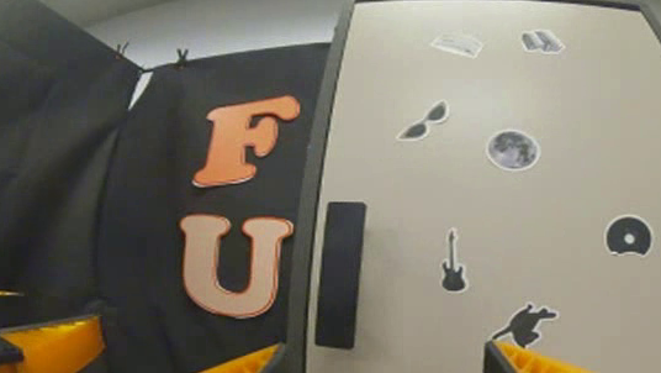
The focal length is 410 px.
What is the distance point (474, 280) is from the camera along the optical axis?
0.280 metres

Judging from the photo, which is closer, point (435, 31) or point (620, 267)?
point (620, 267)

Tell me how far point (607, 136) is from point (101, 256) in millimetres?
1152

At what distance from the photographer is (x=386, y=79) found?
381 millimetres

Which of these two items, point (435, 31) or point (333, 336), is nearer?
point (333, 336)

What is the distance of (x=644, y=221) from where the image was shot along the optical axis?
0.248 meters

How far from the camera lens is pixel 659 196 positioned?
0.821 feet

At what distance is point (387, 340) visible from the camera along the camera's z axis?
28.3 cm

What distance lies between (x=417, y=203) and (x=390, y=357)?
0.145 metres

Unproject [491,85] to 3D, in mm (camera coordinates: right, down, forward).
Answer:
(152, -112, 344)

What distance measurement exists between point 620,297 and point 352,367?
226 mm

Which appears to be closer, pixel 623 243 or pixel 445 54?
pixel 623 243

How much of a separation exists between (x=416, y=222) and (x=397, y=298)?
0.234 feet

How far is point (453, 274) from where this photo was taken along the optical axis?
0.287 meters

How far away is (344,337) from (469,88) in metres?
0.277

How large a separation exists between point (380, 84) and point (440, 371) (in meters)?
0.303

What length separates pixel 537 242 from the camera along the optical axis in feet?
0.903

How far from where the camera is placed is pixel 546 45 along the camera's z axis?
13.61 inches

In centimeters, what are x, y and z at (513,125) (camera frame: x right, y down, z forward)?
(16.2, -6.4, 32.1)

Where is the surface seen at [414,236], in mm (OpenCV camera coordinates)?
(68, 46, 309)

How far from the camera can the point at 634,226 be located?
25.0 centimetres
